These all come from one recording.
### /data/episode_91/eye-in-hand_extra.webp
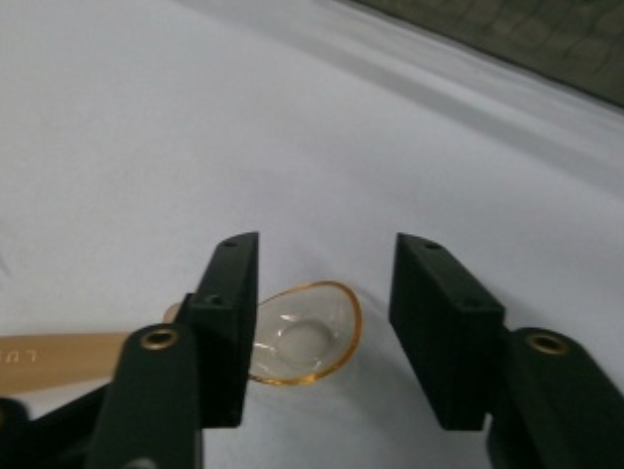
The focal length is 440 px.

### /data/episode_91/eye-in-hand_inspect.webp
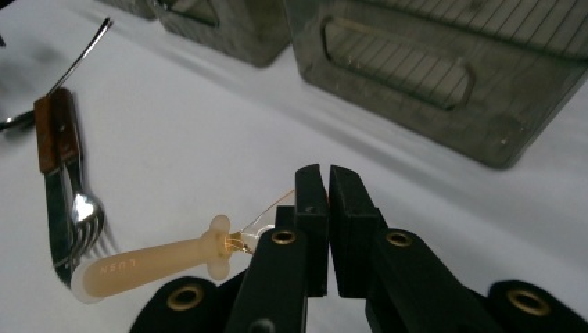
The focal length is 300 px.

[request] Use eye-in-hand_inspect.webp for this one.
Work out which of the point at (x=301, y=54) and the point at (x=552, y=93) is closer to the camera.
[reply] the point at (x=552, y=93)
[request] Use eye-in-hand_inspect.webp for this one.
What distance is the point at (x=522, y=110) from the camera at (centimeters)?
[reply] 12.5 cm
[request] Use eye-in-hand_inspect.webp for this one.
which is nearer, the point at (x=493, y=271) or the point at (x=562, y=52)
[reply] the point at (x=562, y=52)
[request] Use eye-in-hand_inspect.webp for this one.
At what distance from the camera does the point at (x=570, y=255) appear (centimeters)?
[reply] 13.2 cm
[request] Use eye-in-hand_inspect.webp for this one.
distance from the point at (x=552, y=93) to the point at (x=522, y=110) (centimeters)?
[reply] 1.3 cm
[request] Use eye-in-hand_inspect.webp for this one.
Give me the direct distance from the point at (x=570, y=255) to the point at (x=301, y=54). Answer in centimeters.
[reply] 17.9 cm
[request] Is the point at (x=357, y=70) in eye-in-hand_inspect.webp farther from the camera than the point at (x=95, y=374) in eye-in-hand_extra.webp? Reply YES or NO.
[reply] YES
